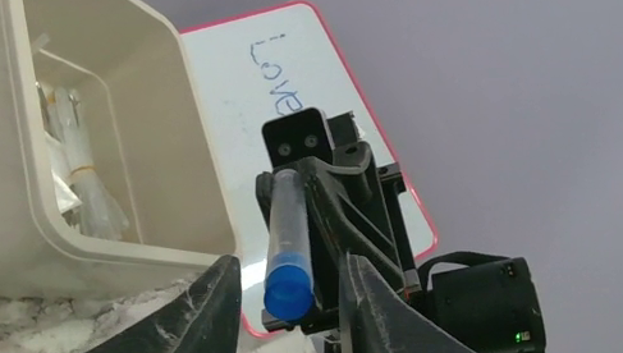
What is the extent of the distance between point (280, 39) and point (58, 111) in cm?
35.4

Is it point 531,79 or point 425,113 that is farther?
point 425,113

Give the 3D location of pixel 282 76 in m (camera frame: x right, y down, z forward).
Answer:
(-0.041, -0.141, 0.788)

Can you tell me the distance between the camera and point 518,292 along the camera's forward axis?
315 mm

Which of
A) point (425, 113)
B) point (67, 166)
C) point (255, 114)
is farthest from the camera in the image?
point (425, 113)

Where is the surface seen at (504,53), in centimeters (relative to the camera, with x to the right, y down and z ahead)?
(28.0, -17.9, 80.2)

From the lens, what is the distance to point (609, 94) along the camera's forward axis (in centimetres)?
73.9

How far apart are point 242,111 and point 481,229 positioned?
0.380m

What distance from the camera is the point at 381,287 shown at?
0.379 feet

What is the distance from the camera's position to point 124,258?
382mm

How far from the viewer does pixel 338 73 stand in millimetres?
817

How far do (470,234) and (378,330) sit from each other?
2.459 feet

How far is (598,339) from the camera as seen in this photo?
2.367 ft

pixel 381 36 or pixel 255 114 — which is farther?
pixel 381 36

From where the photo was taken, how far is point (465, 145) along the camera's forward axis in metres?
0.816

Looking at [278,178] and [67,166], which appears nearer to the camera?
[278,178]

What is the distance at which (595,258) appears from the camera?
73.1 cm

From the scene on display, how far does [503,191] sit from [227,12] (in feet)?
1.716

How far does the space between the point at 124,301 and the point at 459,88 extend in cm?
55.3

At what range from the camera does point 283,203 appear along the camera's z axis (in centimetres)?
18.9

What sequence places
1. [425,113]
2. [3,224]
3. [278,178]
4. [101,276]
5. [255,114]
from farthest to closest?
[425,113], [255,114], [101,276], [3,224], [278,178]

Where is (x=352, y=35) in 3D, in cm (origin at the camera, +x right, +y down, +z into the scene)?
(6.7, -22.9, 90.9)

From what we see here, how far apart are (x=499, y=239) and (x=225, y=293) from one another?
734 millimetres
